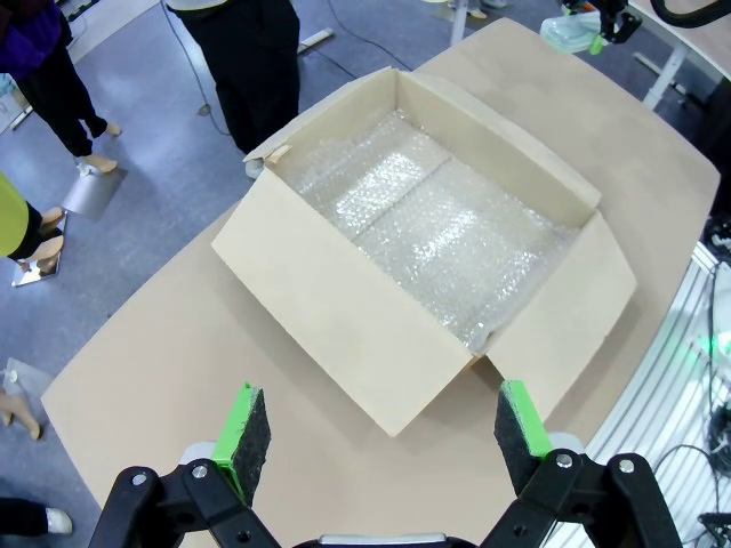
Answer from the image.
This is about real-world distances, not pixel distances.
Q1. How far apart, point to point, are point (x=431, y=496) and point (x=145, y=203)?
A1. roughly 174.9 centimetres

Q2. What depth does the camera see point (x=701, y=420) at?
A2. roughly 57.7 centimetres

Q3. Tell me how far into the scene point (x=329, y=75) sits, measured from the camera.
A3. roughly 195.2 centimetres

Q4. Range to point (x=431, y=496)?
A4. roughly 45.4 centimetres

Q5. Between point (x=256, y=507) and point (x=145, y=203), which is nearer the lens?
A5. point (x=256, y=507)

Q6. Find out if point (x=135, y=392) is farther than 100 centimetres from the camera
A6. no

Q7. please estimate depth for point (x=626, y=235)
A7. roughly 57.0 centimetres

